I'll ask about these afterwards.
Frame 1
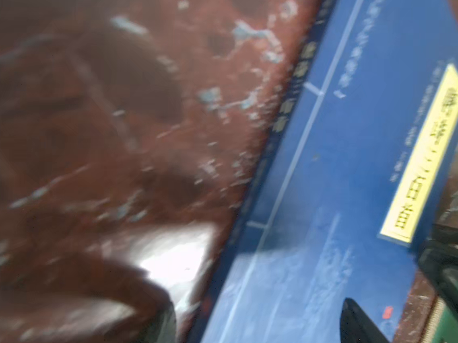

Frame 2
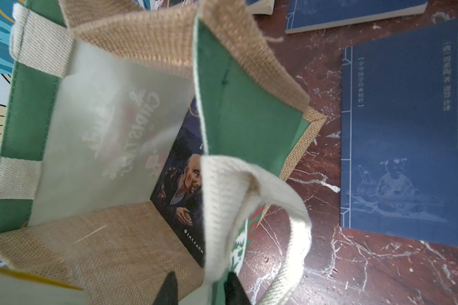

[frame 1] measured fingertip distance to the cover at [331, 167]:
2 inches
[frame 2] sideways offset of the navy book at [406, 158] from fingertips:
8 inches right
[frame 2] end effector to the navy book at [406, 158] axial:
5 inches
